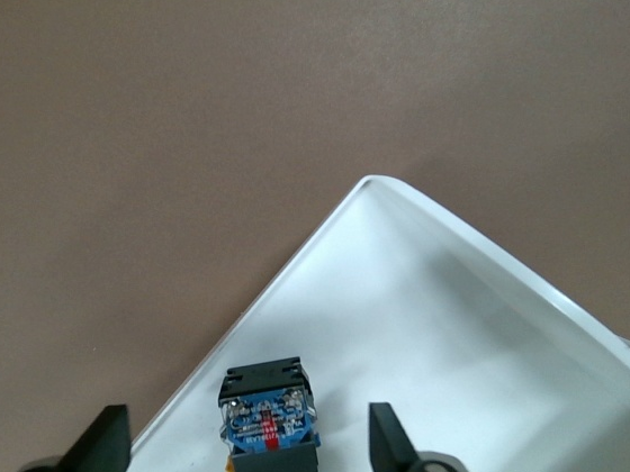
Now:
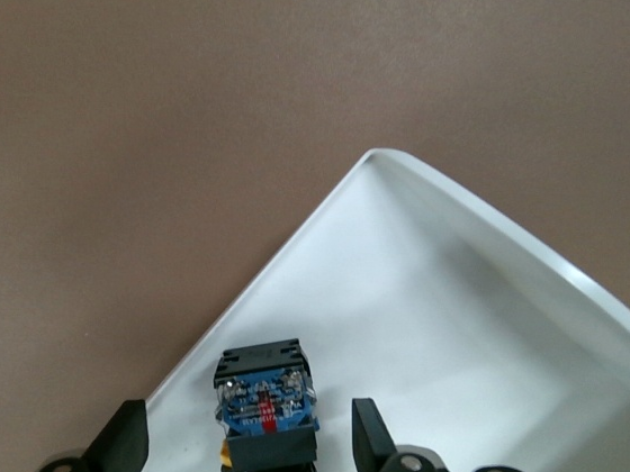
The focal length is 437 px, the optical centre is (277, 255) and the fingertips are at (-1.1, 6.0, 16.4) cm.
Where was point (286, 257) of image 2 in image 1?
[286, 280]
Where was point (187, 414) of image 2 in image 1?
[193, 429]
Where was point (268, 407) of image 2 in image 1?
[270, 425]
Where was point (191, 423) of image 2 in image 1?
[198, 438]
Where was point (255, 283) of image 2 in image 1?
[257, 305]
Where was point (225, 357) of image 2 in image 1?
[229, 376]
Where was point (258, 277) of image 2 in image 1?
[259, 298]
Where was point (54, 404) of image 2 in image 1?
[62, 415]
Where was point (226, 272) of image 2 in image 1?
[230, 287]
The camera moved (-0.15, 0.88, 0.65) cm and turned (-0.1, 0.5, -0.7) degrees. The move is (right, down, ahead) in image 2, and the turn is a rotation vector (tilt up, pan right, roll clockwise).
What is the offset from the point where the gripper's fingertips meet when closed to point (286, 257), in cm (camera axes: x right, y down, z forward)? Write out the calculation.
In image 1: (286, 280)
Lens distortion: small
Corrected for the turn = (286, 280) rotated by (0.1, -0.5, 0.7) degrees = (282, 279)
Shift in y = 279 - 257 = 22 px
Pixels from centre = 279 - 255 = 24 px
Depth = (focal length * move down - pixels from centre * move ahead) / shift = (437 * 0.88 - 24 * 0.65) / 22 = (384.56 - 15.6) / 22 = 368.96 / 22 = 16.8 cm
Right of the camera = (x - centre x) * depth / focal length = (286 - 277) * 16.8 / 437 = 0.3 cm
Down from the camera = (y - centre y) * depth / focal length = (257 - 255) * 16.8 / 437 = 0.1 cm
Offset = (right, down, depth) - fingertips = (0.3, 0.1, 16.8) - (-1.1, 6.0, 16.4) = (1.4, -5.9, 0.4) cm
Between the fingers? no
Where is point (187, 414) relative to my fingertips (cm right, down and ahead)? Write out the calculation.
In image 1: (193, 429)
Lens distortion: small, but the shift is too small to rely on once the turn is undone
Depth ~ 17.8 cm
Right of the camera = (x - centre x) * depth / focal length = (187 - 277) * 17.8 / 437 = -3.7 cm
Down from the camera = (y - centre y) * depth / focal length = (414 - 255) * 17.8 / 437 = 6.5 cm
Offset = (right, down, depth) - fingertips = (-3.7, 6.5, 17.8) - (-1.1, 6.0, 16.4) = (-2.6, 0.5, 1.4) cm
Between the fingers? maybe
